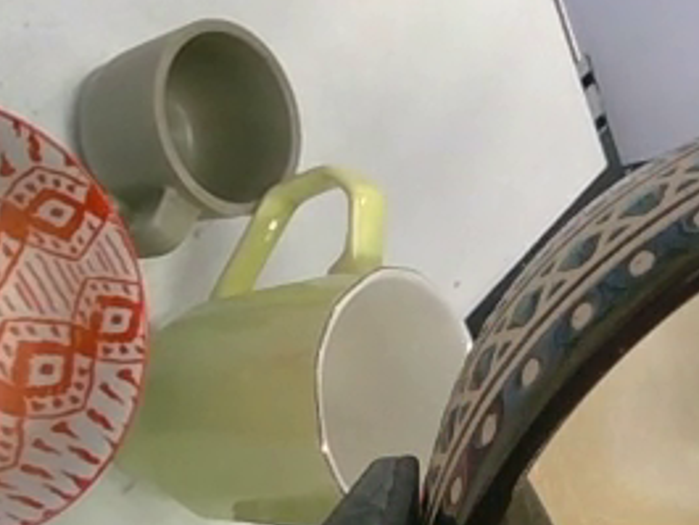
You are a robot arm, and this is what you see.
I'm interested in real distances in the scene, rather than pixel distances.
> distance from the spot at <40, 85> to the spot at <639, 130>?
49 centimeters
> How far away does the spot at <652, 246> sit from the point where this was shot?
11 centimeters
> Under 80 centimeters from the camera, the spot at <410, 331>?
Yes
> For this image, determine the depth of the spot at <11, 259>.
37 centimeters
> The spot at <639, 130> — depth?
79 centimeters
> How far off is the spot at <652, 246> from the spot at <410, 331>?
27 centimeters
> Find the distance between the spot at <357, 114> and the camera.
54 centimeters
